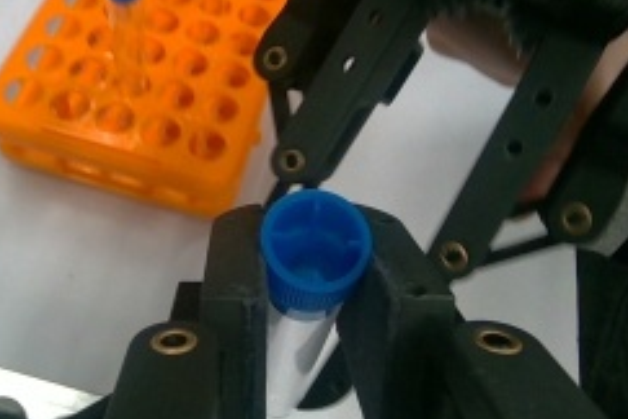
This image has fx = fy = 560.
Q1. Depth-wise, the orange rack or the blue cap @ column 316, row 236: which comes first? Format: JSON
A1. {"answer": "blue cap"}

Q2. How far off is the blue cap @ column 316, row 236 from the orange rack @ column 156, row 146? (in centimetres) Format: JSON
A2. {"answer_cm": 18.4}

